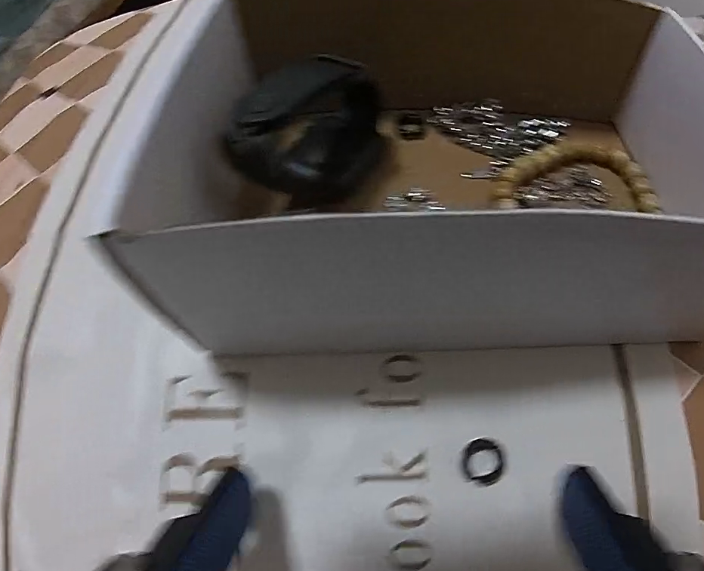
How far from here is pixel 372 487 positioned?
12.5 cm

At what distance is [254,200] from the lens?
0.585ft

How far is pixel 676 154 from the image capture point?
0.477 feet

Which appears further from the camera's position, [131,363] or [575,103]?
[575,103]

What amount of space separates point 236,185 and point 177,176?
0.049m

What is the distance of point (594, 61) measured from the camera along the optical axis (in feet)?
0.538

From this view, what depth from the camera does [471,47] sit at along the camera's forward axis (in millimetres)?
168

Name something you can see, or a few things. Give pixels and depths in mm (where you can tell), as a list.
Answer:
- beaded bracelet [575,172]
- black pouch [304,134]: 174 mm
- black ring [483,458]

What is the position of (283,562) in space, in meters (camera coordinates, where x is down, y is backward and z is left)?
(0.079, -0.115, 0.022)

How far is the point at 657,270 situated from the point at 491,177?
91mm

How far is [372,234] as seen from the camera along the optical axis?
0.088 meters

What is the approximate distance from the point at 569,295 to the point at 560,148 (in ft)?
0.313

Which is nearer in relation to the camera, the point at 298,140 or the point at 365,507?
the point at 365,507

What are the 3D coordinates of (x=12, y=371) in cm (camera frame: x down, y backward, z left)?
(3.0, -15.3, 14.4)

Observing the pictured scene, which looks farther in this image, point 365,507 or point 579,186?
point 579,186

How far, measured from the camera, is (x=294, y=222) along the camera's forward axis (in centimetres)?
8.3

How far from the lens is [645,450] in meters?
0.120

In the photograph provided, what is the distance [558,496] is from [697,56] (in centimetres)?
16.5
